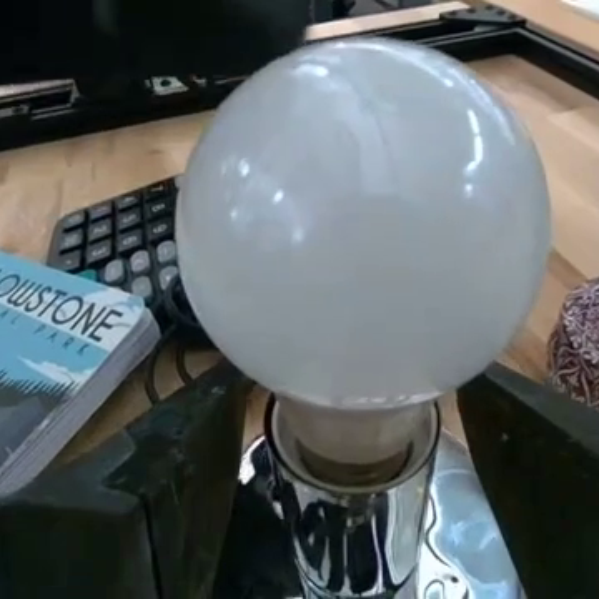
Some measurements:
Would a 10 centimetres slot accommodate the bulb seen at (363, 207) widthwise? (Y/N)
Y

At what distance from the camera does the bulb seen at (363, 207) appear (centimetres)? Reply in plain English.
6.4 centimetres.

